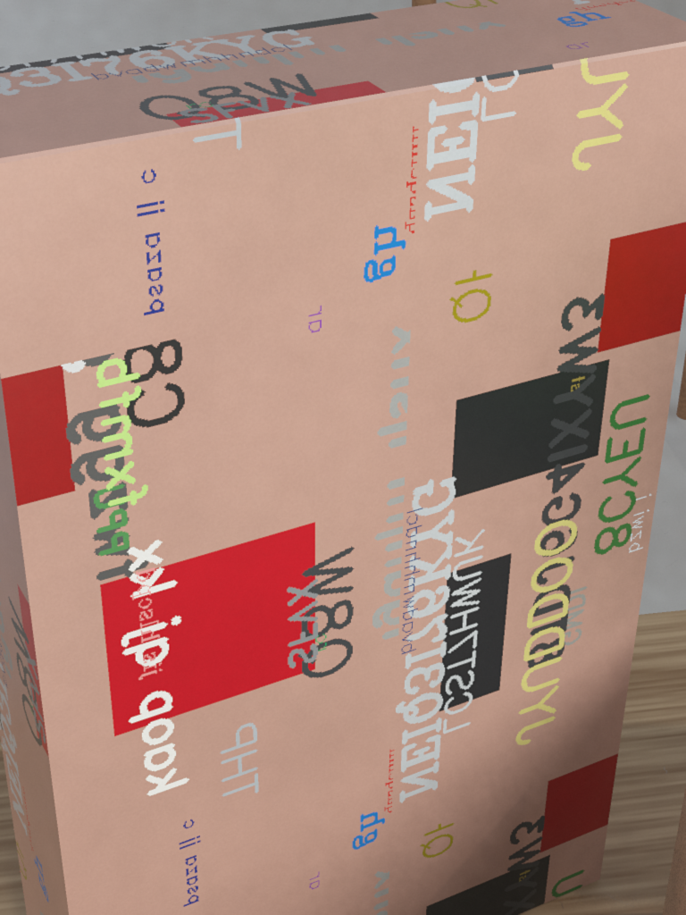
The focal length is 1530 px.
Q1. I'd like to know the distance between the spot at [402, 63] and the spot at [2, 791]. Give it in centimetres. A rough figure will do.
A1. 33

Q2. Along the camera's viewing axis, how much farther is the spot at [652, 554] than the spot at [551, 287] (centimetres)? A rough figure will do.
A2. 141

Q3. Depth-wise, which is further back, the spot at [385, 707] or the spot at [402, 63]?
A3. spot at [385, 707]

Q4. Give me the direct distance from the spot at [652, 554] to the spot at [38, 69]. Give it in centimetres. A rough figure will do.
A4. 153

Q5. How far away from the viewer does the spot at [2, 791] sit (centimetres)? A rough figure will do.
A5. 56

